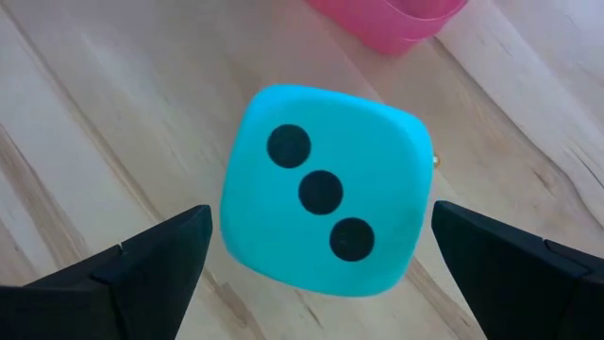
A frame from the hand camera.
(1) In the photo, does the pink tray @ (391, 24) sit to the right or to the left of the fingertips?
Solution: right
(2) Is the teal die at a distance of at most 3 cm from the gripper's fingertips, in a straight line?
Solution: yes
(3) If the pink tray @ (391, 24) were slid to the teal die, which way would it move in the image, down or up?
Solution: down
